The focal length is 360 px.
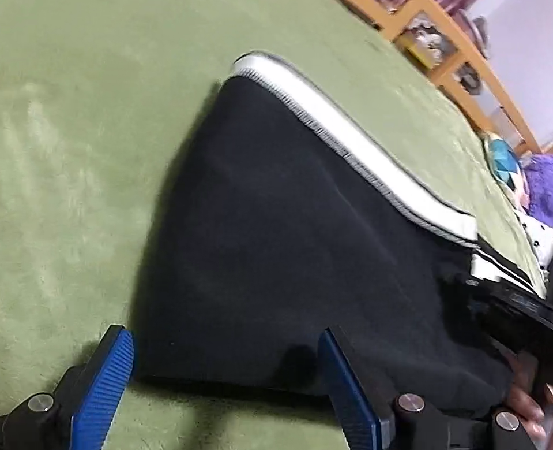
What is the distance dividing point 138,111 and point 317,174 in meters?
0.114

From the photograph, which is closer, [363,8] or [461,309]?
[461,309]

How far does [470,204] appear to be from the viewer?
621mm

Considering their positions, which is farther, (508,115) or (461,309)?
(508,115)

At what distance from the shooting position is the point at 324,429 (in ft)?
0.517

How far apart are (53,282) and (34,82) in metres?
0.123

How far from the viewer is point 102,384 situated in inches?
3.13

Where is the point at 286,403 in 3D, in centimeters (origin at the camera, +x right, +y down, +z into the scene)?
(0.7, 8.3, 15.3)

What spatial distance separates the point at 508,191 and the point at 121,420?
146.7 cm

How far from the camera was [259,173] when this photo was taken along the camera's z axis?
0.188m

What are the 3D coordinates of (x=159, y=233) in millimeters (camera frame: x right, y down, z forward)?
(-53, 4, 154)

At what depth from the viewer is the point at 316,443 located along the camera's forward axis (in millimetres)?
151

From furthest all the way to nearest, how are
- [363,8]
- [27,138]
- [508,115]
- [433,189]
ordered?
[508,115] → [363,8] → [433,189] → [27,138]

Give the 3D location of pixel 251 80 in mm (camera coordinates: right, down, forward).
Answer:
(-15, -98, 226)

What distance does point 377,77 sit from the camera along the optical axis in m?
0.671

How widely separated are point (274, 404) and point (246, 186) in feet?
0.351

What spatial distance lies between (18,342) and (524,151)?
1935 mm

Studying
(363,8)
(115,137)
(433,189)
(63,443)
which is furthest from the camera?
(363,8)

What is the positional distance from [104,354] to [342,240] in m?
0.145

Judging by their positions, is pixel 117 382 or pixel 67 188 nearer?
pixel 117 382

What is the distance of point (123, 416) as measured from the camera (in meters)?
0.108

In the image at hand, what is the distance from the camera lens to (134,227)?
0.498ft

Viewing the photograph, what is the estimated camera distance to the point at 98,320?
118mm
